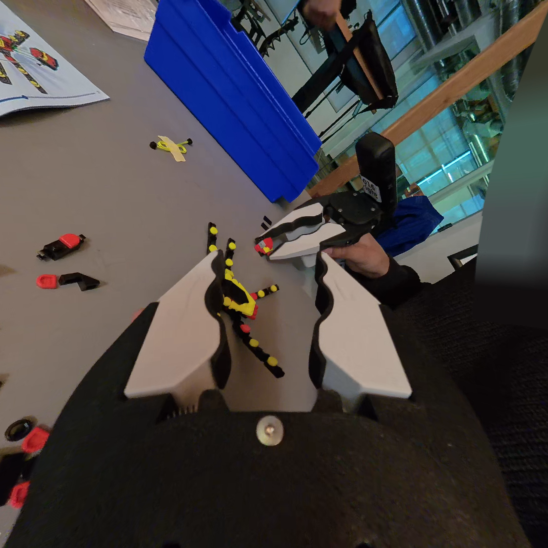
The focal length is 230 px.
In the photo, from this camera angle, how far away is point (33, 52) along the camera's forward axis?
192 millimetres

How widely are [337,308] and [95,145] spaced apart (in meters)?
0.240

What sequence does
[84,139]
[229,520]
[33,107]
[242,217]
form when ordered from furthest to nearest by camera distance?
1. [242,217]
2. [84,139]
3. [33,107]
4. [229,520]

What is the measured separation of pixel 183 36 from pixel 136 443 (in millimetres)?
420

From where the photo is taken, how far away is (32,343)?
114mm

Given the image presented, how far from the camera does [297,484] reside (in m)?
0.043

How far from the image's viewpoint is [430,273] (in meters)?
2.668

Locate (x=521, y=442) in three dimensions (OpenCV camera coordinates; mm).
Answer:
(181, 123, 169)

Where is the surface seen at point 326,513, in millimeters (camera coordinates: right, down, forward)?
(9, 41, 40)

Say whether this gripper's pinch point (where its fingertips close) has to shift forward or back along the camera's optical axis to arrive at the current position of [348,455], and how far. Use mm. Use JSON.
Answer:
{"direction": "back", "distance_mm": 106}

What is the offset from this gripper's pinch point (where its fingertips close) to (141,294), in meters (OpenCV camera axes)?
(-0.095, 0.029, 0.013)

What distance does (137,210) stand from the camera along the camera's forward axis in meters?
0.196

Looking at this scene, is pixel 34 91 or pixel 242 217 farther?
pixel 242 217

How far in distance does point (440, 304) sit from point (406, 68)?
6.461 meters

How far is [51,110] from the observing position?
0.181m

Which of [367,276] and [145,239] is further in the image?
[367,276]

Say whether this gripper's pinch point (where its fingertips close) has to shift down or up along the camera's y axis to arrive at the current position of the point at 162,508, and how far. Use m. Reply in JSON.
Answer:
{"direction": "down", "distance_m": 0.055}

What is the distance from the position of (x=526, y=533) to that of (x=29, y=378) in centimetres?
30.9

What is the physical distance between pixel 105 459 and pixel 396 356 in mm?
78

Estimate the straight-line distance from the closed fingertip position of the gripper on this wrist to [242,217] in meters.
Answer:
0.181

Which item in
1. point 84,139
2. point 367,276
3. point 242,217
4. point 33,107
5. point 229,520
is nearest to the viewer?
point 229,520

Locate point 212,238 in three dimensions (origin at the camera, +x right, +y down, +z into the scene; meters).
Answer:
(-0.064, -0.037, 0.239)

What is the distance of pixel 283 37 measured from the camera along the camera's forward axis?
4490 millimetres

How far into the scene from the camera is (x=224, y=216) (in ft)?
0.938

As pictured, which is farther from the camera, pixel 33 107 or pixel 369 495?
pixel 33 107

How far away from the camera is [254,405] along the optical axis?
0.627 feet

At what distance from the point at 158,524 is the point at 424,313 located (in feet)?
1.101
